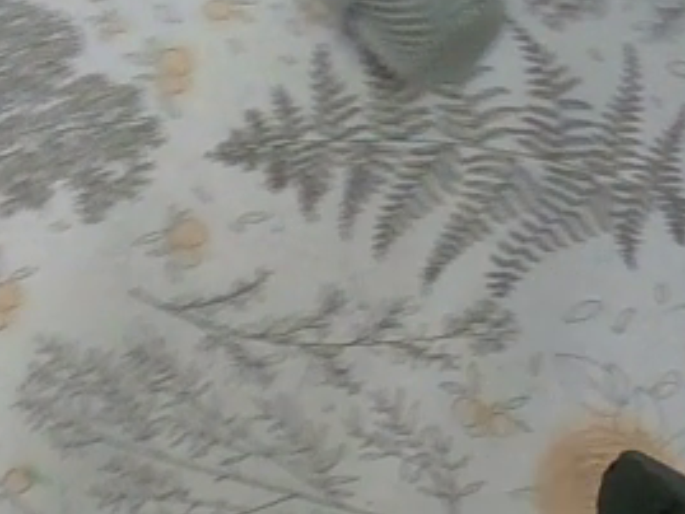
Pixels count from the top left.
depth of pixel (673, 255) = 14.2 in
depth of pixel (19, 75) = 14.4 in
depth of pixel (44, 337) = 13.4 in
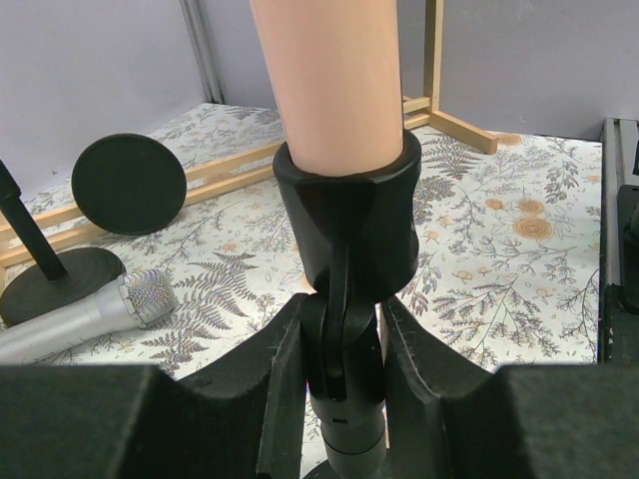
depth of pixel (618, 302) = 13.1 in
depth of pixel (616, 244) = 15.1 in
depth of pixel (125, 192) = 18.9 in
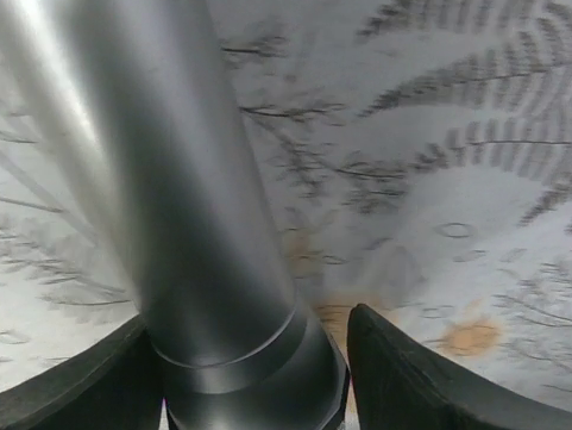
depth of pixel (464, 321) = 7.0 in
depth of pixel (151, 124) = 3.6 in
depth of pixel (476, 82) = 5.0 in
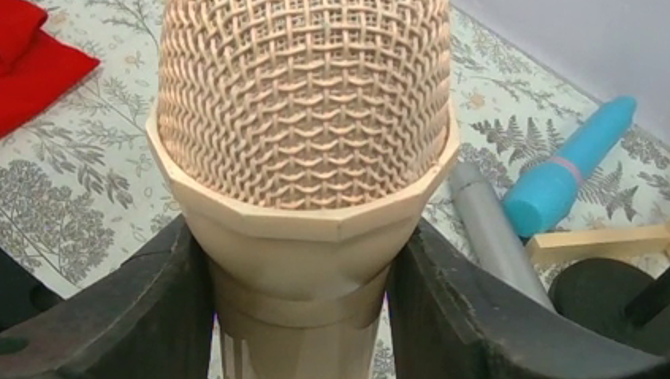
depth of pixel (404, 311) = 4.5 in
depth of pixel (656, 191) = 24.4 in
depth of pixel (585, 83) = 27.6 in
